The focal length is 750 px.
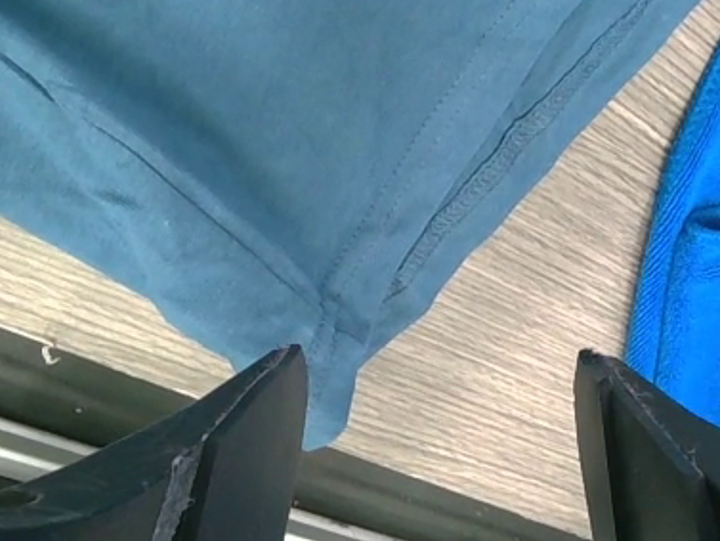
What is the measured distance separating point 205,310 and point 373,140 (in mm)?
67

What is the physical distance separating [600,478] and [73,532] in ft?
0.317

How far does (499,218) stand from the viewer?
24.0 cm

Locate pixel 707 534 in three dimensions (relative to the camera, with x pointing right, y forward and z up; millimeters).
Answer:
(36, 74, -28)

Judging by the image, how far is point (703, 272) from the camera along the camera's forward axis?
0.783ft

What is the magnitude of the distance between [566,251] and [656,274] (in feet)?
0.105

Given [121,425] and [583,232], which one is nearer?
[583,232]

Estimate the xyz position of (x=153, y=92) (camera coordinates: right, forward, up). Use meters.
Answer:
(-0.053, 0.203, 0.046)

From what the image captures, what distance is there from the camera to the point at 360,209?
22.7cm

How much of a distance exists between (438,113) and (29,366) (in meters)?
0.157

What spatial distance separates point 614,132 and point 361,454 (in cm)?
14.4

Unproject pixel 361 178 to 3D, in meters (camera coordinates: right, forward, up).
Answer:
(0.001, 0.224, 0.027)

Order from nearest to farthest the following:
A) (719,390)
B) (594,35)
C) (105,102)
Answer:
(105,102)
(594,35)
(719,390)

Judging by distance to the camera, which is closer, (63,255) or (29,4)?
(29,4)

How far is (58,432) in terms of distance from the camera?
273 millimetres

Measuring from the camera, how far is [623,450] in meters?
0.112

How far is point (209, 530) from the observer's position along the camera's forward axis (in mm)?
94

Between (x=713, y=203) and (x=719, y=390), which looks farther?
(x=719, y=390)

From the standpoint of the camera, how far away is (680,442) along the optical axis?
0.297ft

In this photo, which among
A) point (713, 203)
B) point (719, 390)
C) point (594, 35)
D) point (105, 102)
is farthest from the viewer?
point (719, 390)

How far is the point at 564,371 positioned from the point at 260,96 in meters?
0.148

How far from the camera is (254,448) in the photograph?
0.372 ft

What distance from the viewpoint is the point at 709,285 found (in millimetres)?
242
